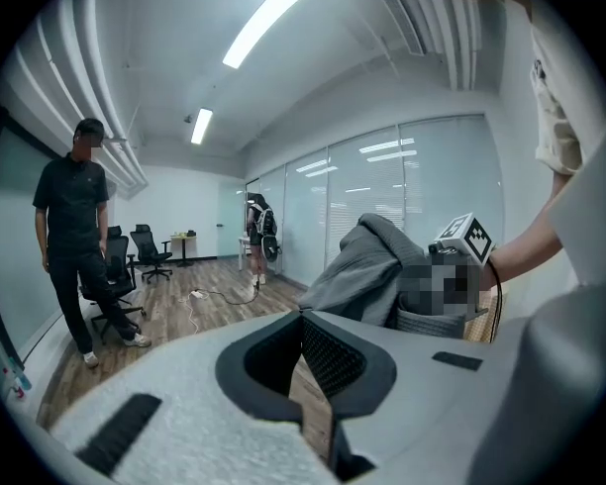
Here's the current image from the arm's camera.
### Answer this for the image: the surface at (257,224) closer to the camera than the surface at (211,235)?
yep

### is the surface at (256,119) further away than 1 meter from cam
yep

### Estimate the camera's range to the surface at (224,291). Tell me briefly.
2.16 meters or so.

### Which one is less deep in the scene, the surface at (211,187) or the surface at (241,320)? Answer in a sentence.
The closer one is the surface at (241,320).

